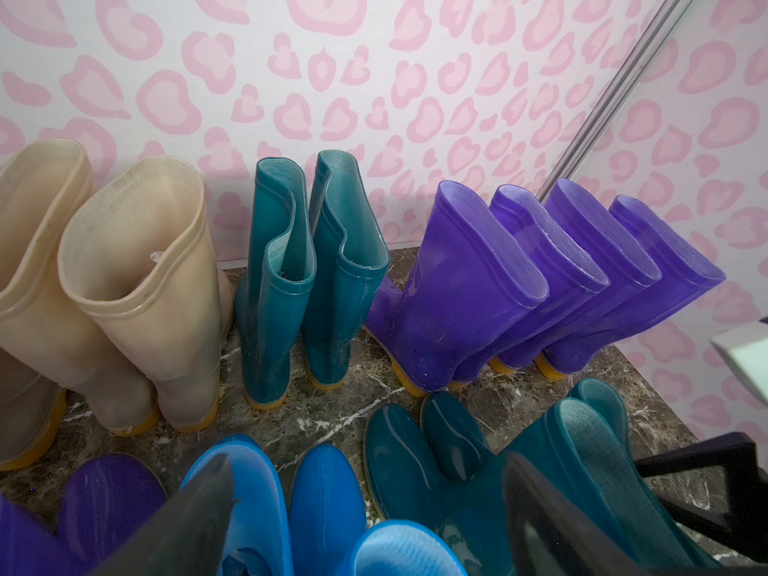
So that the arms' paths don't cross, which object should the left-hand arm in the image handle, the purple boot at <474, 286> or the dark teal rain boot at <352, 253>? the dark teal rain boot
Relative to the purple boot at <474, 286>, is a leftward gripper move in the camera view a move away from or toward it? away from
